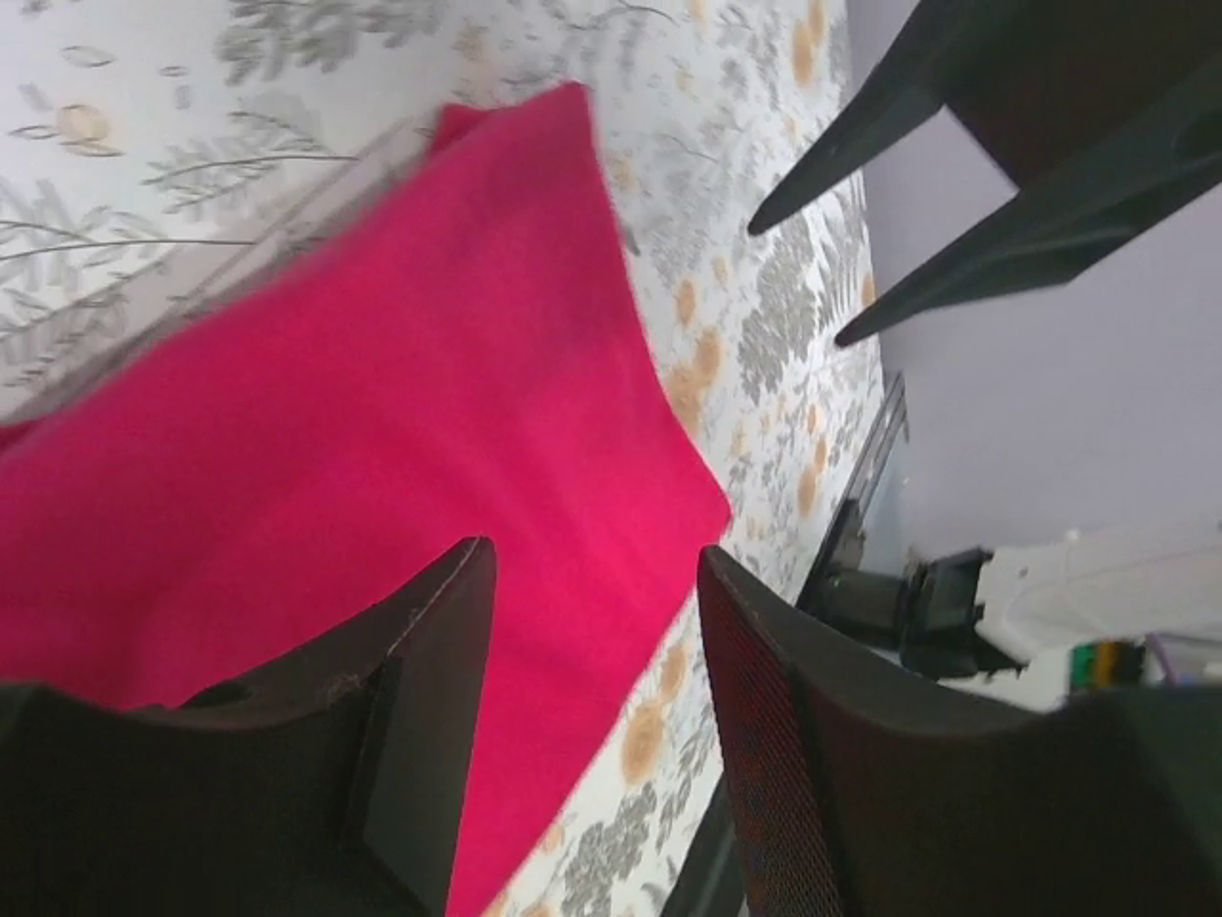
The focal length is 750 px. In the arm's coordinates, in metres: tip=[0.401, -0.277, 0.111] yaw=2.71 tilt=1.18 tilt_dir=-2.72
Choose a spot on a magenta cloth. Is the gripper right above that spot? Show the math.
Magenta cloth: pixel (443, 381)
Where the gripper would land: (337, 518)
Error right in the picture ~ 0.035 m
Error up in the picture ~ 0.035 m
Picture right, in the arm's axes = (cos(yaw), sin(yaw)) = (cos(2.71), sin(2.71)) = (-0.908, 0.418)
Picture up, in the arm's axes = (-sin(yaw), cos(yaw)) = (-0.418, -0.908)
Move = error right * picture right + error up * picture up = 0.035 * (-0.908, 0.418) + 0.035 * (-0.418, -0.908) = (-0.046, -0.017) m
Target = tip + move = (0.401, -0.277) + (-0.046, -0.017) = (0.355, -0.294) m
Distance to move = sqrt((-0.046)**2 + (-0.017)**2) = 0.049 m
Lined up (within 0.02 m)? 0.049 >= 0.02, so no
